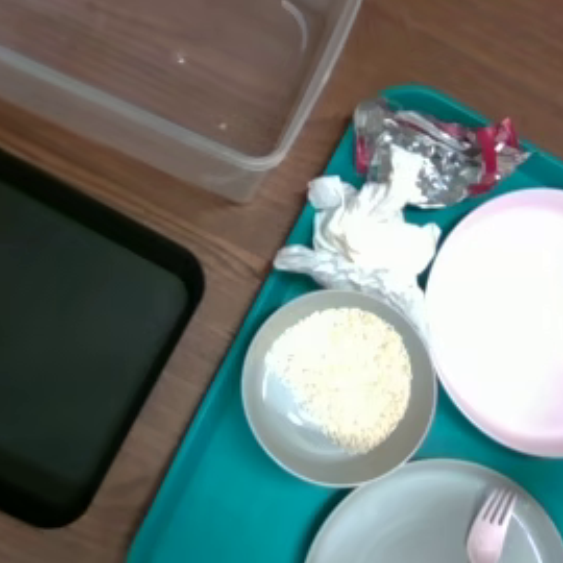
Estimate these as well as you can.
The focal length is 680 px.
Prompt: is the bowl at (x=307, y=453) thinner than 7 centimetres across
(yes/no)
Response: No

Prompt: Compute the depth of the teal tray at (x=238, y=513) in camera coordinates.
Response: 0.440 metres

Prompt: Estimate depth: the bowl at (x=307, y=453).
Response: 0.436 metres

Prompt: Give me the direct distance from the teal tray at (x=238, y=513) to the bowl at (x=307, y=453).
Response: 0.060 metres

